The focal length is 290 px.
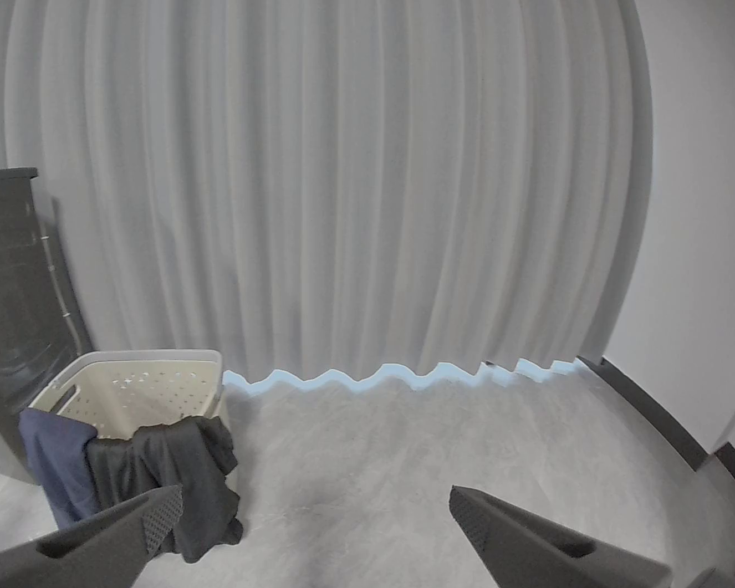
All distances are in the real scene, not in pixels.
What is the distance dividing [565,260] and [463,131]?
2.097 feet

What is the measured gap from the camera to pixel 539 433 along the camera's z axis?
2.867 feet

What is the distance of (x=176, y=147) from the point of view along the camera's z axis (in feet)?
2.189

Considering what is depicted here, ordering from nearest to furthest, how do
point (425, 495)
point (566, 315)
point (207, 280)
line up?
1. point (425, 495)
2. point (207, 280)
3. point (566, 315)

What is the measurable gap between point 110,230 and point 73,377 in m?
0.492

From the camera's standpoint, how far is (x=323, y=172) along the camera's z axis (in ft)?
2.627

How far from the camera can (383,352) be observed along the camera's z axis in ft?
3.503

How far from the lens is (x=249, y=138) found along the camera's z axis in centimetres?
72.2

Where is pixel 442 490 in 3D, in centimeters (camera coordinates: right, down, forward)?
(21.5, 49.2, 64.4)

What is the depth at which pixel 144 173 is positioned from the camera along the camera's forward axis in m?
0.725

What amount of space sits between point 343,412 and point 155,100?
45.40 inches

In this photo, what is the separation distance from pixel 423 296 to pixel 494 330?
1.091 ft

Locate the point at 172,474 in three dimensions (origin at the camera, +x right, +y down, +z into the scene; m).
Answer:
(-0.264, 0.245, 0.290)

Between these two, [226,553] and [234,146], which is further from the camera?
[234,146]

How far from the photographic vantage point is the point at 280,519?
510mm

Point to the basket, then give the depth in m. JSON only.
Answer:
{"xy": [129, 378], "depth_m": 0.507}

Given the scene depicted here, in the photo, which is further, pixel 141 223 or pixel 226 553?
pixel 141 223

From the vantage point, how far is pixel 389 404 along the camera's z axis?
965 mm
